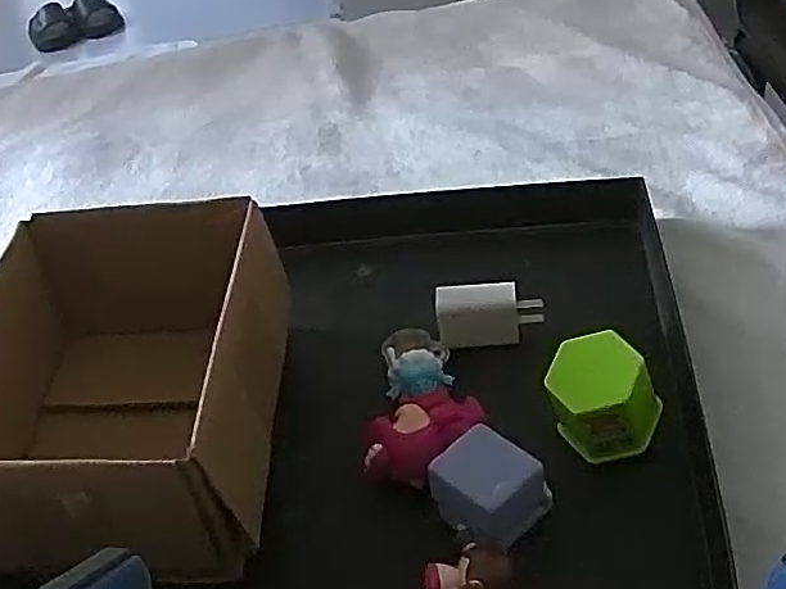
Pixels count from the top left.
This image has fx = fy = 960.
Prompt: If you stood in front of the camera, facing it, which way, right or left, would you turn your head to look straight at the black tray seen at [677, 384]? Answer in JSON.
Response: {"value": "left"}

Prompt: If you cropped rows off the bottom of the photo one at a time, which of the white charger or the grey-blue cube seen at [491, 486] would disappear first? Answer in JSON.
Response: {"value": "the grey-blue cube"}

